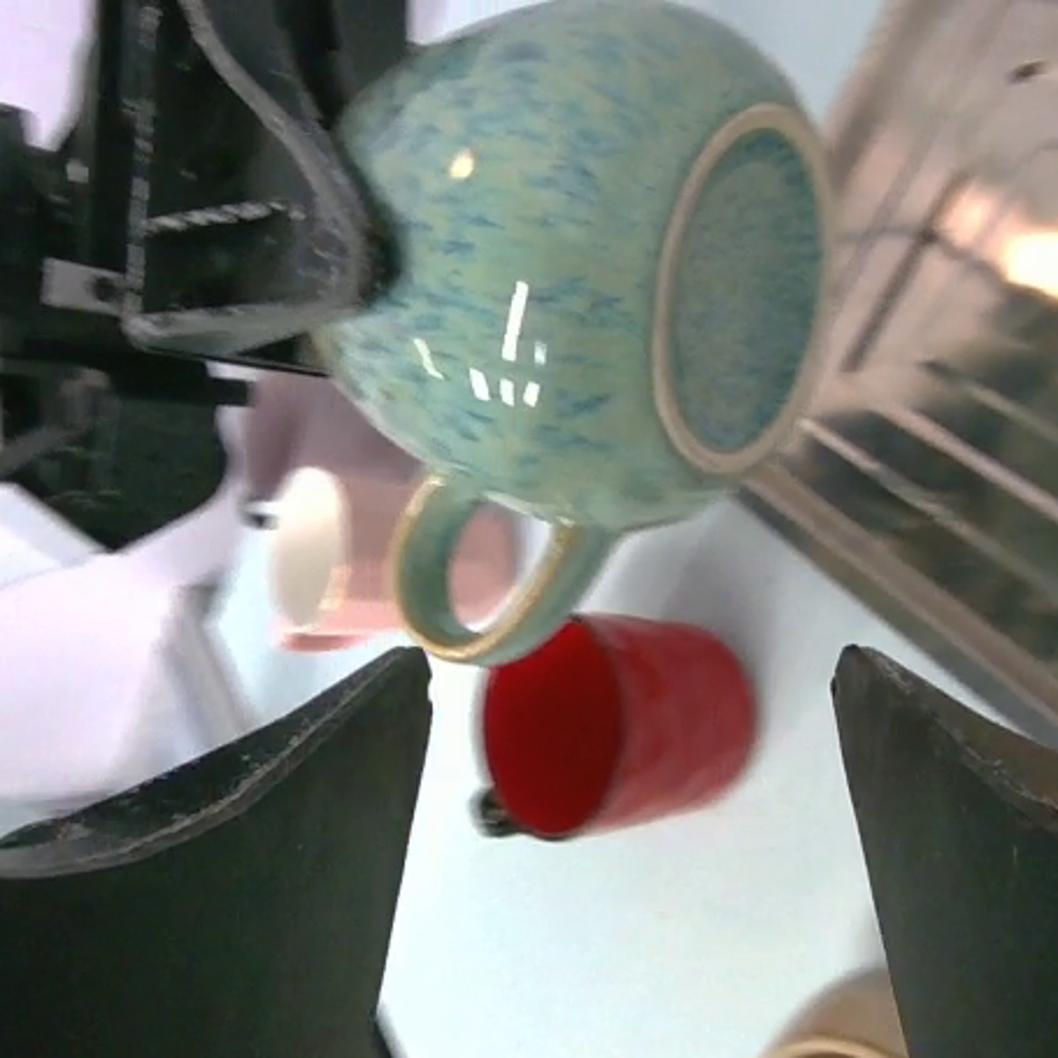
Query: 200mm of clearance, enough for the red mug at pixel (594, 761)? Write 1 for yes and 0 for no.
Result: 1
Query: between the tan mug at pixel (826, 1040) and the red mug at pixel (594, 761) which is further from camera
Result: the red mug
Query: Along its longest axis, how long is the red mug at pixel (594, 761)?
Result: around 113mm
